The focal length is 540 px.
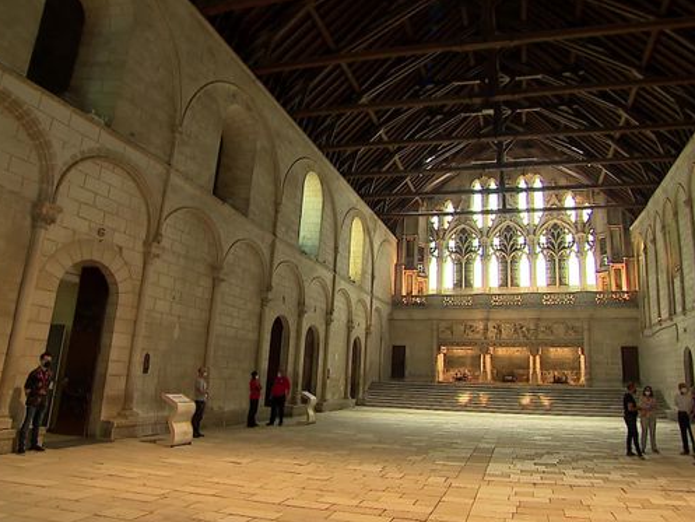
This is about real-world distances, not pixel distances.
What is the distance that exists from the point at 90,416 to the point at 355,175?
42.1 feet

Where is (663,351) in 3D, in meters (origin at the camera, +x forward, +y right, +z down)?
(19.16, 11.00, 3.16)

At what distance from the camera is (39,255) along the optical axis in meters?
7.41

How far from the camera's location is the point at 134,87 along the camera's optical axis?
9364mm

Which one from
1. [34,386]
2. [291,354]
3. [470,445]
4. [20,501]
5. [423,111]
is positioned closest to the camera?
[20,501]

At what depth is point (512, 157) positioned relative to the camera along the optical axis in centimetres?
2680

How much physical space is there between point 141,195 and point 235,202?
12.3 feet

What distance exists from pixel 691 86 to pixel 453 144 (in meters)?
10.7

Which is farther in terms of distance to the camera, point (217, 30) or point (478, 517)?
point (217, 30)

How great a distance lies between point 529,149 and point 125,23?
21174 mm

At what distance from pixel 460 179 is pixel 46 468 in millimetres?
24504

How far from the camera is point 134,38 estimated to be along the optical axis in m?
9.34

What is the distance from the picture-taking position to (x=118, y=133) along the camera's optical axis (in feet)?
28.7

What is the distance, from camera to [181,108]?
1038 centimetres

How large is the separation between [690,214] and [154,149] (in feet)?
47.2

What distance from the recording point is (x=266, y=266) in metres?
13.7

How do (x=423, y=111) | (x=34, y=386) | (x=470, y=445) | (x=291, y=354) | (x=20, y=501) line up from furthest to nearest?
(x=423, y=111) → (x=291, y=354) → (x=470, y=445) → (x=34, y=386) → (x=20, y=501)

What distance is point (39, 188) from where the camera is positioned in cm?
749

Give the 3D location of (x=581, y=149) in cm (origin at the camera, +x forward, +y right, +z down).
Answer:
(2301, 985, -473)

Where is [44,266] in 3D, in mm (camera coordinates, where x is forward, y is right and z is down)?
(7561, -4320, 79)

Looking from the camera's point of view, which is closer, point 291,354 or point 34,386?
point 34,386

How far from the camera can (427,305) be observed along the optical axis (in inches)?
1021

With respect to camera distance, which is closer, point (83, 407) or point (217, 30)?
point (83, 407)
